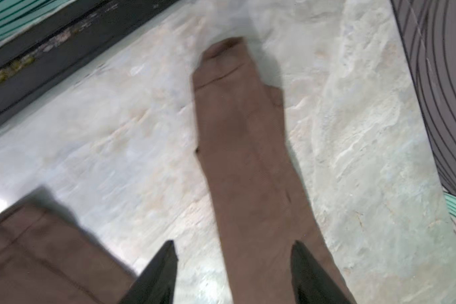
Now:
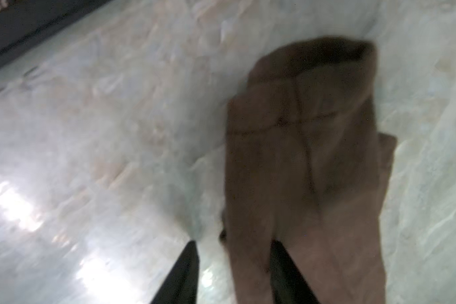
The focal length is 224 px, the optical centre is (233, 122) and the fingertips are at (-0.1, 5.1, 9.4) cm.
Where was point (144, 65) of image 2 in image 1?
[153, 60]
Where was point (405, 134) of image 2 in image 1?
[303, 93]
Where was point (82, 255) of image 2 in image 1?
[124, 162]
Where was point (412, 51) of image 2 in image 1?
[298, 45]
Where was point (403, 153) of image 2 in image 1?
[305, 105]
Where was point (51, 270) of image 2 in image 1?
[109, 169]
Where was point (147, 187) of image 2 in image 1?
[157, 123]
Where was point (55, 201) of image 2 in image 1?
[111, 130]
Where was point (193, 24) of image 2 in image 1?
[175, 39]
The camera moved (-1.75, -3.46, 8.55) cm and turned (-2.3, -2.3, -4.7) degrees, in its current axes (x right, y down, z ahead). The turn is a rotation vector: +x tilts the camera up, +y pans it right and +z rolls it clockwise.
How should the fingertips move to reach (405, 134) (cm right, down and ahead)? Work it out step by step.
In image 1: (303, 93)
Lens distortion: small
Without the rotation = (303, 93) rotated by (2.3, 2.3, 4.7) degrees = (316, 90)
Disparity in x = 316 - 405 = -89 px
Pixels from centre = 316 - 233 = 83 px
Depth = (focal length × move right - pixels from centre × move ahead) / disparity = (224 × (-1.75) - 83 × 8.55) / (-89) = (-392 - 709.65) / (-89) = -1101.65 / (-89) = 12.4 cm
Right of the camera = (x - centre x) × depth / focal length = (405 - 233) × 12.4 / 224 = 9.5 cm
Down from the camera = (y - centre y) × depth / focal length = (134 - 122) × 12.4 / 224 = 0.7 cm
Offset = (right, down, depth) - fingertips = (9.5, 0.7, 12.4) - (-0.1, 5.1, 9.4) = (9.6, -4.4, 3.0) cm
Between the fingers? no
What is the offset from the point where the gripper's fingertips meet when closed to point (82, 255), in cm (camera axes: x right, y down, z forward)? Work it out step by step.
In image 1: (124, 162)
Lens distortion: small
Without the rotation = (124, 162) rotated by (2.3, 2.3, 4.7) degrees = (133, 144)
Disparity in y = 144 - 255 = -111 px
Pixels from centre = 144 - 122 = 22 px
Depth = (focal length × move down - pixels from centre × move ahead) / disparity = (224 × (-3.46) - 22 × 8.55) / (-111) = (-775.04 - 188.1) / (-111) = -963.14 / (-111) = 8.7 cm
Right of the camera ≈ -5.8 cm
Down from the camera ≈ 4.8 cm
Offset = (right, down, depth) - fingertips = (-5.8, 4.8, 8.7) - (-0.1, 5.1, 9.4) = (-5.7, -0.3, -0.7) cm
Between the fingers? no
